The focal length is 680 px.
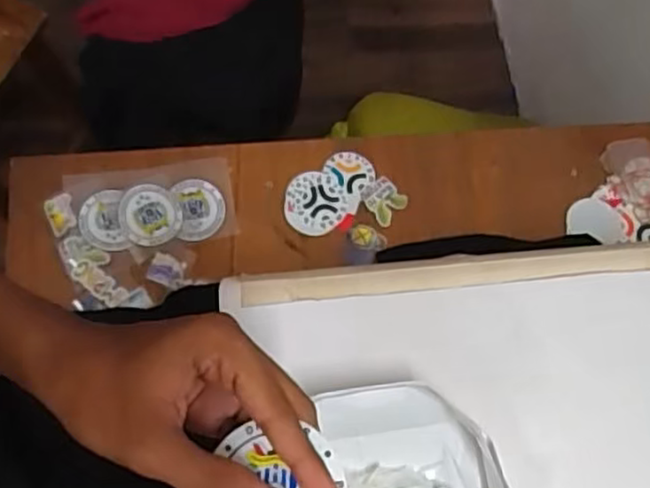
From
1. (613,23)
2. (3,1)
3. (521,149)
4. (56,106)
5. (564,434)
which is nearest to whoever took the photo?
(564,434)

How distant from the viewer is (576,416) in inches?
20.79

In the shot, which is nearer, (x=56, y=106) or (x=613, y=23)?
(x=56, y=106)

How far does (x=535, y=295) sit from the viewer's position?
1.817 ft

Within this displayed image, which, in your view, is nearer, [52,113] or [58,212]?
[58,212]

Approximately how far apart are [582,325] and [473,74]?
143.6cm

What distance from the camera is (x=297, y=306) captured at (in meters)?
0.54

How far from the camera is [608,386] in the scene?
0.54m

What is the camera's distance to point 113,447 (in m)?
0.29

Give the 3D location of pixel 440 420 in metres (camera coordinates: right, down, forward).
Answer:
(0.083, 0.128, 0.500)

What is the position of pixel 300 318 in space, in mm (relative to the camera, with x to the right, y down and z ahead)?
(-20, 60, 543)

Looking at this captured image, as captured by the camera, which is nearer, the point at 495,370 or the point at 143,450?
the point at 143,450

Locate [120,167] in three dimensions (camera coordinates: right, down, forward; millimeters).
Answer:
(-222, -83, 729)

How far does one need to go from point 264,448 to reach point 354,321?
236 millimetres

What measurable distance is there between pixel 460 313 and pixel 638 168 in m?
0.38

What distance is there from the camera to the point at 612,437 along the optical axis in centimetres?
52.3

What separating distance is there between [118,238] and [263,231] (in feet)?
0.50

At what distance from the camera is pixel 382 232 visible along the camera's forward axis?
29.29 inches

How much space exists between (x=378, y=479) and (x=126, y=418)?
0.839 feet

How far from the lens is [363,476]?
1.610 feet

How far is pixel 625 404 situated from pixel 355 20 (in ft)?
5.00

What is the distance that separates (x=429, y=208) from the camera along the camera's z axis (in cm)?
75.6

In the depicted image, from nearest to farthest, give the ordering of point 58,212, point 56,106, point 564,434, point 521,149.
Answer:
point 564,434 < point 58,212 < point 521,149 < point 56,106
